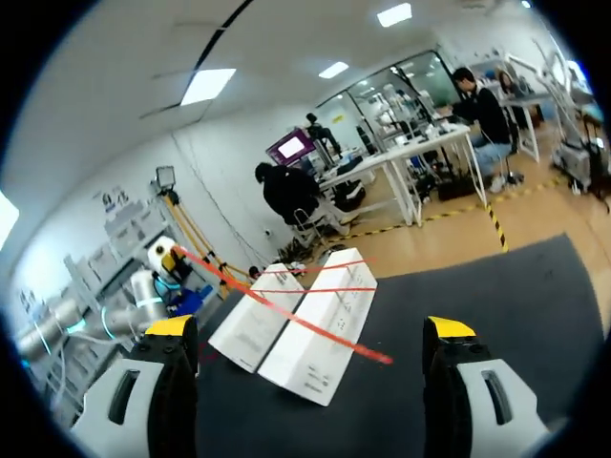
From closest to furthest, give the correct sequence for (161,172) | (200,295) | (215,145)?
1. (161,172)
2. (200,295)
3. (215,145)

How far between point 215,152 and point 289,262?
2.07 metres

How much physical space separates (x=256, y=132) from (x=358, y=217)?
2529 mm

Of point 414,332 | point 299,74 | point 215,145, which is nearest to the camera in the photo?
point 414,332

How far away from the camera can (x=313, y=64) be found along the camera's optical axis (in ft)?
9.13

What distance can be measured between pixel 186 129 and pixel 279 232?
2.32 meters

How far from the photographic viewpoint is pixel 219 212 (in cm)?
260.4

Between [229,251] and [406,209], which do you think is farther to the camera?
[229,251]

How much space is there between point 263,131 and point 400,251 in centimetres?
341.4

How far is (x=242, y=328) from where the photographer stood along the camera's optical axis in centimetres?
39.5

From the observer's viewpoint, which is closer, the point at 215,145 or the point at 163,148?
the point at 163,148

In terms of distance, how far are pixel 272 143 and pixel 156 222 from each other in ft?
9.36

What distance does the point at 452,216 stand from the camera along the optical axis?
1.56 meters

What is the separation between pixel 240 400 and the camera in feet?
1.02

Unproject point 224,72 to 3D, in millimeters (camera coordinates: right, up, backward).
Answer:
(-1054, 1985, -1708)

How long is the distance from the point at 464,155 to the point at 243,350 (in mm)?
3636

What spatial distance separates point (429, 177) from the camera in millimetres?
2290

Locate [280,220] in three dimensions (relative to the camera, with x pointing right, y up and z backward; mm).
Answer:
(-517, 214, -3399)

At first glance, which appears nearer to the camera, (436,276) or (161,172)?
(436,276)

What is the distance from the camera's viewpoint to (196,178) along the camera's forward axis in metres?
2.42

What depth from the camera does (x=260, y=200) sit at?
3.19 m

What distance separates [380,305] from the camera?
363 millimetres

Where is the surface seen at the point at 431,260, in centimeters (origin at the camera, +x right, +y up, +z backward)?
(91.6, -20.8, -131.5)
